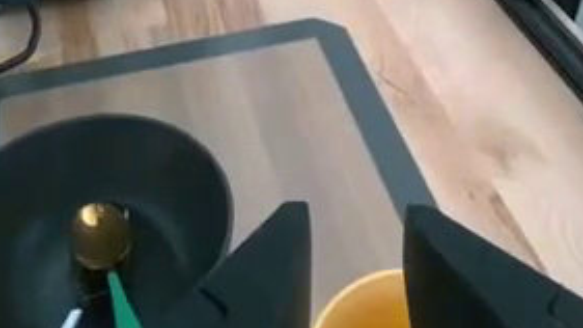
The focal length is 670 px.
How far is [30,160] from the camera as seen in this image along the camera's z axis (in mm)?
368

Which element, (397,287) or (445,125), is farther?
(445,125)

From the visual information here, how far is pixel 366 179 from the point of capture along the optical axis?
43.1 centimetres

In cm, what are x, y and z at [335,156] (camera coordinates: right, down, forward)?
(2.9, -0.5, 44.4)

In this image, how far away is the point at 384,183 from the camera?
428mm

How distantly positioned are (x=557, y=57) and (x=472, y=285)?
0.459 m

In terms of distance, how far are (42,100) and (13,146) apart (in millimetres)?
138

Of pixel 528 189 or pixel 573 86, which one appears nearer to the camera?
pixel 528 189

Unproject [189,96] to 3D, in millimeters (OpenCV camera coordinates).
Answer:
(-73, -49, 487)

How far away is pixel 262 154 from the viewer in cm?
44.8

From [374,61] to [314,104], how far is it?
0.065 m

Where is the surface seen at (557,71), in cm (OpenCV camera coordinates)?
(19.5, -6.8, 49.0)

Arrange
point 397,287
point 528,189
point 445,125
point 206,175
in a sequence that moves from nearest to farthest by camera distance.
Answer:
point 397,287
point 206,175
point 528,189
point 445,125

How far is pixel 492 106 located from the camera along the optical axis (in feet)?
1.538

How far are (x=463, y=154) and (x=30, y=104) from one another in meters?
0.308

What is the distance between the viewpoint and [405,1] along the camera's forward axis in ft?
1.816

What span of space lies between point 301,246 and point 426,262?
0.017 m

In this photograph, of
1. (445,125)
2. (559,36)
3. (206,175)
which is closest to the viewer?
(206,175)

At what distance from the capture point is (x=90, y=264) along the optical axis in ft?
1.176

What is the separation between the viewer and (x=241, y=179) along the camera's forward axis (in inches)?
17.13

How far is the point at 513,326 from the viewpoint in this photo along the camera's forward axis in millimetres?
67

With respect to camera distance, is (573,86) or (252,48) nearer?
(573,86)
